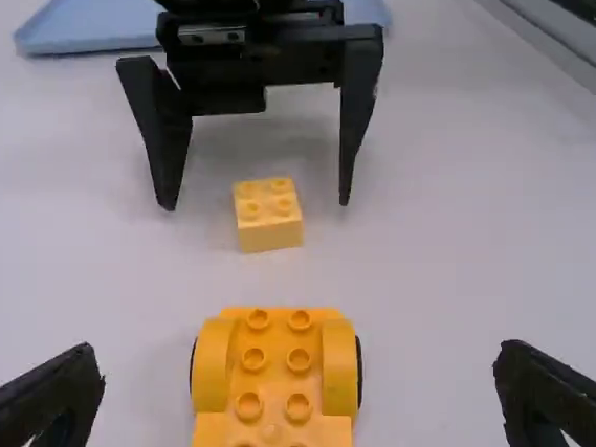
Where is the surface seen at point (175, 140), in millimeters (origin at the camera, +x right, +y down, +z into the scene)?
(-71, -48, 234)

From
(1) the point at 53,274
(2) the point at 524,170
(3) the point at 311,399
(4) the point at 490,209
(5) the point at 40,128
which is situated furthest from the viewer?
(5) the point at 40,128

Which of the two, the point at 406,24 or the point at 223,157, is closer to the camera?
the point at 223,157

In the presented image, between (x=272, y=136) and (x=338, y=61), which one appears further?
(x=272, y=136)

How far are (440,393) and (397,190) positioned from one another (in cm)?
12.3

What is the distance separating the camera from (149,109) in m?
0.211

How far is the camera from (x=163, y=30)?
0.699ft

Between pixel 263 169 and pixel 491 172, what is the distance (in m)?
0.146

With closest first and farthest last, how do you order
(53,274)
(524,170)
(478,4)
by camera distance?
(53,274), (524,170), (478,4)

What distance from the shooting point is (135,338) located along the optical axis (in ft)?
0.588

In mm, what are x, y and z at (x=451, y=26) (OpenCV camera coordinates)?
(167, -214, 438)

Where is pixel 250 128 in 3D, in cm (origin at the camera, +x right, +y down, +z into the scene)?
(-3.4, -7.0, 29.8)

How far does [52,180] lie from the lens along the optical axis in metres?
0.257

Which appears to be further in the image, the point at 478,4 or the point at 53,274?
the point at 478,4

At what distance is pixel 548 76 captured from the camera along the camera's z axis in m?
0.353

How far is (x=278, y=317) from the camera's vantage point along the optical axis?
160 millimetres

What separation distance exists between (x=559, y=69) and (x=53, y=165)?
0.421 meters

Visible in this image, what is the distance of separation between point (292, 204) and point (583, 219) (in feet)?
0.546

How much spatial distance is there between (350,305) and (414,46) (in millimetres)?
311

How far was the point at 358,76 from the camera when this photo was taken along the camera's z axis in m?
0.202

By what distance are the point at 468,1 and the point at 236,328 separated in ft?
1.722

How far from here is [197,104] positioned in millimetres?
255

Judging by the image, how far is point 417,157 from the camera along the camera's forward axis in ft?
0.890
